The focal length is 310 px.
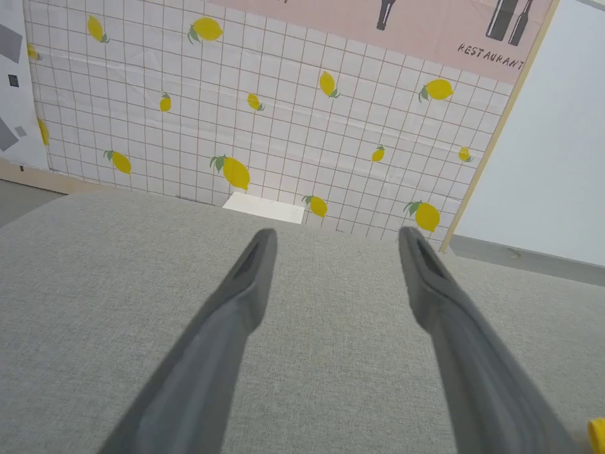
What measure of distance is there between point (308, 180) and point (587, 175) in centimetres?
100.6

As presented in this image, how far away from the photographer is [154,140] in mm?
919

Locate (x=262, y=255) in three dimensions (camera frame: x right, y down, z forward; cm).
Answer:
(-1.2, 0.9, 9.9)

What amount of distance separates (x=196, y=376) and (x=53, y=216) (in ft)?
1.34

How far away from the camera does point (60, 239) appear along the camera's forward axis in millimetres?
328

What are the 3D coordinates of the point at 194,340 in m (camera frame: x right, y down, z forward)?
(-0.024, 0.026, 0.072)

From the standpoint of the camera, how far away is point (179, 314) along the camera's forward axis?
0.26m

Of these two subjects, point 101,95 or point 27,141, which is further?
point 27,141

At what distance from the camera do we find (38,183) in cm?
104.9

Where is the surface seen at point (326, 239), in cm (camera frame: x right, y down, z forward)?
(3.2, 1.7, 41.3)

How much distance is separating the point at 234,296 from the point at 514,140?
1194mm

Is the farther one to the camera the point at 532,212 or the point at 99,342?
the point at 532,212

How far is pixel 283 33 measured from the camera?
738 millimetres

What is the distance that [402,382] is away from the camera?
23.3cm

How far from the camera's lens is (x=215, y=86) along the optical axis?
82.1 cm

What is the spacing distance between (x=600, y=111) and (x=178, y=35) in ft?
4.26

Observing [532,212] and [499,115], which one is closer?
[499,115]

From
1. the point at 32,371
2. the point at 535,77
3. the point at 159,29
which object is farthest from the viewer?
the point at 535,77

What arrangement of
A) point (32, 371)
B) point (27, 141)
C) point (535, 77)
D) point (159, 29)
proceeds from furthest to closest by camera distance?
point (27, 141) > point (535, 77) > point (159, 29) > point (32, 371)

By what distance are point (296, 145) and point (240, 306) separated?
0.83 metres

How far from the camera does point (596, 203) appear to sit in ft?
3.44

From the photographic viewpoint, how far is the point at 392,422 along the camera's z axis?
8.10 inches

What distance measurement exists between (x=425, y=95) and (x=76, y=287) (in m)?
0.82
